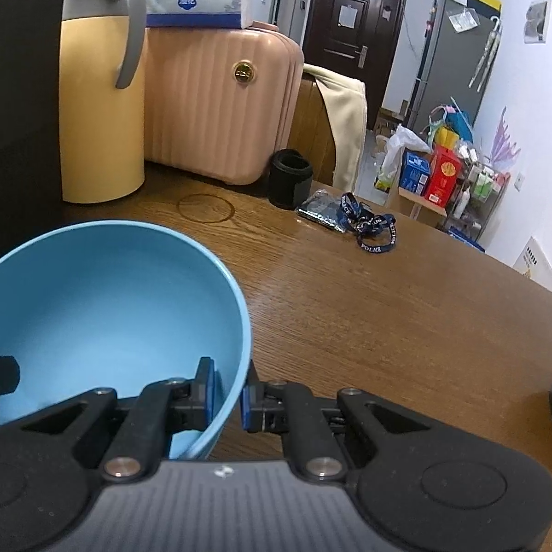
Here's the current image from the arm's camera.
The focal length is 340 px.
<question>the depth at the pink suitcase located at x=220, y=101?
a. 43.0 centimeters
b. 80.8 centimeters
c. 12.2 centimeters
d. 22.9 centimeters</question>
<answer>a</answer>
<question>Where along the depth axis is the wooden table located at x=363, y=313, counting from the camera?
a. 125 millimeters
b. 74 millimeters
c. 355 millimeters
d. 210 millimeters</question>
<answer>c</answer>
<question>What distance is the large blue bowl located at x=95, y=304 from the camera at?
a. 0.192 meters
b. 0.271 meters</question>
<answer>a</answer>
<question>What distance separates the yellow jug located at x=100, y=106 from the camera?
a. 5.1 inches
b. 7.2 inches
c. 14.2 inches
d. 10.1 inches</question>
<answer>c</answer>
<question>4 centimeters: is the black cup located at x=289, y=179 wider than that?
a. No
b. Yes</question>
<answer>b</answer>
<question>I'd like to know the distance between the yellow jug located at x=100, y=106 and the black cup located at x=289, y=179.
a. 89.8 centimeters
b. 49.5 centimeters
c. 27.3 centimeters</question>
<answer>c</answer>
